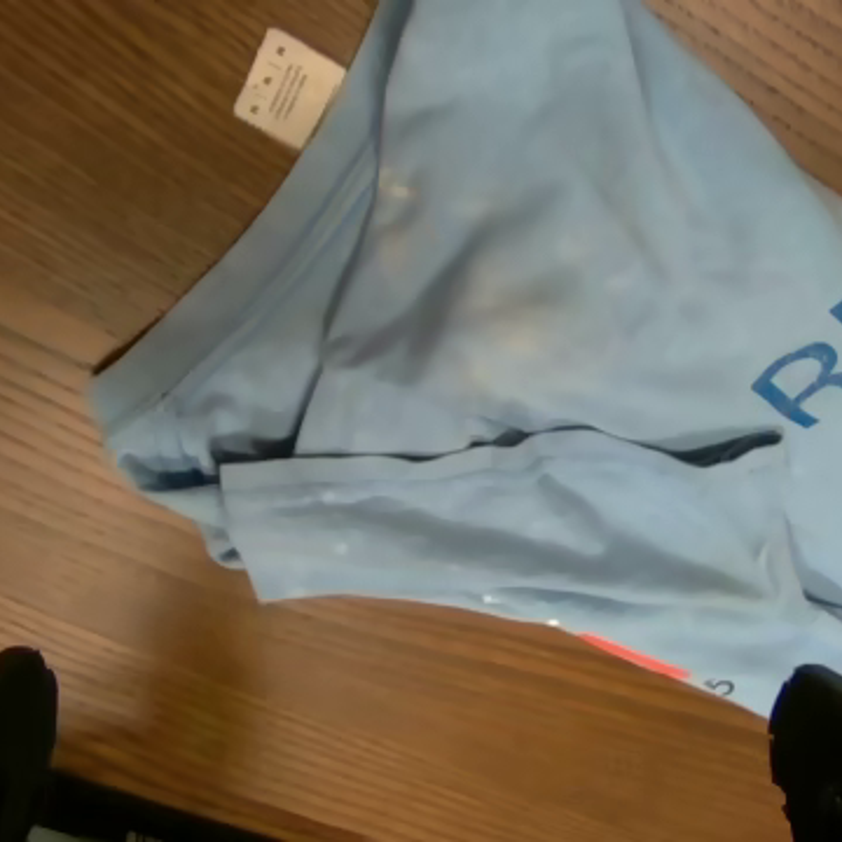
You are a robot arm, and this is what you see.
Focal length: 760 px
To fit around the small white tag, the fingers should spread 2.3 cm.
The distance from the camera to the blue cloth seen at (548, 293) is 25.1 cm.
